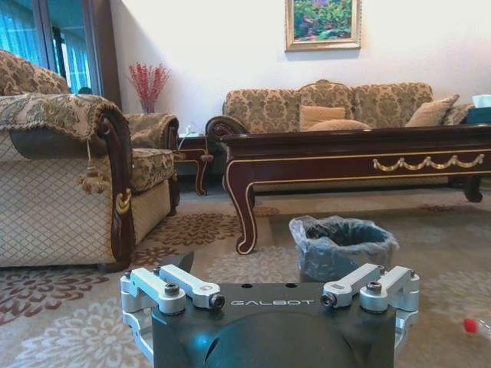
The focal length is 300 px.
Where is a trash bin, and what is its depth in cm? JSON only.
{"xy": [334, 244], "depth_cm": 66.2}
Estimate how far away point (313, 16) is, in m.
3.118
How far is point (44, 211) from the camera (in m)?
1.110
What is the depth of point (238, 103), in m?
2.983
